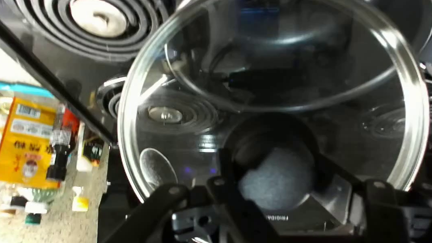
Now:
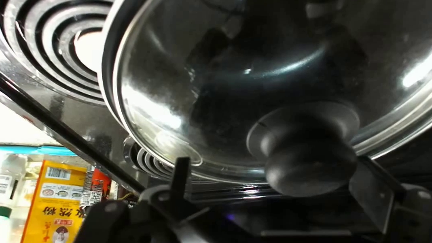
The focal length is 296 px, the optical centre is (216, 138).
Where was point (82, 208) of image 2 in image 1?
[52, 145]
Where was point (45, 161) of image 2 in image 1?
[16, 98]
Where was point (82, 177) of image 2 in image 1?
[52, 117]
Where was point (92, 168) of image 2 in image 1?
[62, 110]
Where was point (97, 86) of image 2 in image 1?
[84, 40]
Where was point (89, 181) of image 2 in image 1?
[59, 121]
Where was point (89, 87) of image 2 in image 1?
[77, 40]
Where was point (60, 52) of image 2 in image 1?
[57, 9]
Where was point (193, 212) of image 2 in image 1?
on the gripper
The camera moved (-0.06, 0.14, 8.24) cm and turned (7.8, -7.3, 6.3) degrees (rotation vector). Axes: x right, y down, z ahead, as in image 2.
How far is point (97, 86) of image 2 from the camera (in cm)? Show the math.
In image 1: (84, 40)
Lens distortion: small
Without the rotation = (84, 40) rotated by (-7.8, 7.3, -6.3) degrees = (123, 98)
Shift in x = 123 - 97 = 26 px
Pixels from centre = 123 - 216 = -93 px
Depth = (focal length * move right - pixels from centre * move ahead) / shift = (296 * (-0.06) - (-93) * 8.24) / 26 = (-17.76 - (-766.32)) / 26 = 748.56 / 26 = 28.8 cm
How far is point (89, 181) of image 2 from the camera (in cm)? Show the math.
In image 1: (59, 121)
Lens distortion: small
Without the rotation = (59, 121) rotated by (-7.8, 7.3, -6.3) degrees = (105, 176)
Shift in x = 105 - 89 = 16 px
Pixels from centre = 105 - 216 = -111 px
Depth = (focal length * move right - pixels from centre * move ahead) / shift = (296 * (-0.06) - (-111) * 8.24) / 16 = (-17.76 - (-914.64)) / 16 = 896.88 / 16 = 56.1 cm
